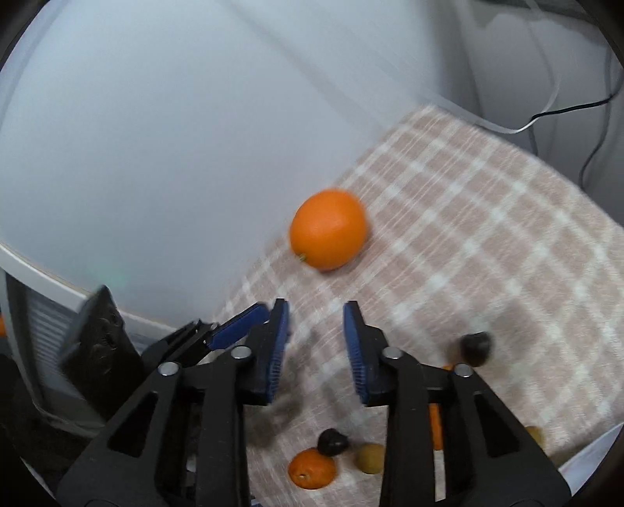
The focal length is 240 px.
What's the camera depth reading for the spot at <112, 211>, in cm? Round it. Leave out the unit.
18
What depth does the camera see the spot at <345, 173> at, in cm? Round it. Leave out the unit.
26
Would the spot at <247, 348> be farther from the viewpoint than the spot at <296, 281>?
no
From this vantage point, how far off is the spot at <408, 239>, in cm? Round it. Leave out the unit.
19
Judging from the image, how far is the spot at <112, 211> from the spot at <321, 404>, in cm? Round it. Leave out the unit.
27
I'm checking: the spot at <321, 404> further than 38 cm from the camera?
no
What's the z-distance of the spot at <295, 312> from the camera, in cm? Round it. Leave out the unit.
22
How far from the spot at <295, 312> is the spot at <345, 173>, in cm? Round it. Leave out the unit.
16
